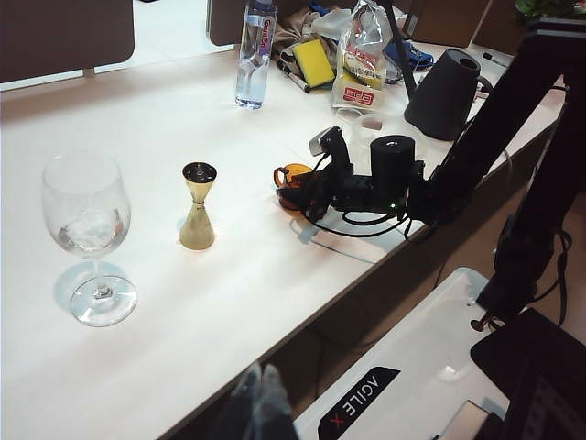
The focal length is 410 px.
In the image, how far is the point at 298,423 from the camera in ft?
1.531

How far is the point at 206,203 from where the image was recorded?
0.674m

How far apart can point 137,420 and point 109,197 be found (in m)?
0.229

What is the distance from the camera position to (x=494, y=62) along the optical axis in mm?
1477

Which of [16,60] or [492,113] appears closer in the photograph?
[492,113]

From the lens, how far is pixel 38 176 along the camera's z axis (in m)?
0.640

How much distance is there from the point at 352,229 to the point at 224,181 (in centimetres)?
23.6

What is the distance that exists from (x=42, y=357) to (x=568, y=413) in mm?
559

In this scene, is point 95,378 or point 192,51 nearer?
point 95,378

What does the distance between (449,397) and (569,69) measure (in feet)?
1.302

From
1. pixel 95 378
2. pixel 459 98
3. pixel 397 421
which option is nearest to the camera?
pixel 95 378

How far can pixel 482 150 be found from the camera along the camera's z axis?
50.2 cm

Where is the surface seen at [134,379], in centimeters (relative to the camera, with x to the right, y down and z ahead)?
(-18.2, 17.2, 45.6)

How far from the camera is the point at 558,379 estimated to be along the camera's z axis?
0.567 m

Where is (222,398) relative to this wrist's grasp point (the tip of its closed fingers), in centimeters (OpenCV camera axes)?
(-8.1, 16.5, 38.3)

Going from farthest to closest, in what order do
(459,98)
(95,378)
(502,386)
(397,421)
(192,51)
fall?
(192,51) → (459,98) → (502,386) → (397,421) → (95,378)

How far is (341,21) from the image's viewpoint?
103.1 centimetres

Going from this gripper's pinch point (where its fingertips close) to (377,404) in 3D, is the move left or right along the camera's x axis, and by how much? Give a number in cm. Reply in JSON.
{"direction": "right", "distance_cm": 10.1}

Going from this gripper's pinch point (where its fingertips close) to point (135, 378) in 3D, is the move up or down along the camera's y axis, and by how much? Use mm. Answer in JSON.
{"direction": "down", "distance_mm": 134}

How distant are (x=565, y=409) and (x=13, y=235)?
69.1 centimetres

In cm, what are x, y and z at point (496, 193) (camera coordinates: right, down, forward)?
(104.5, -14.5, 222.8)

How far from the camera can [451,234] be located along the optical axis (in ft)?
6.232

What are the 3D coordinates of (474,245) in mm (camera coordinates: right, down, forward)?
(783, 108, 1878)

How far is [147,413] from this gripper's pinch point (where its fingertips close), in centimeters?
40.4

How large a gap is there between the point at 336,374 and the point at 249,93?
34.81 inches

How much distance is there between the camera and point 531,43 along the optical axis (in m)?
0.416

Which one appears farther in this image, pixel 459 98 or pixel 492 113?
pixel 459 98
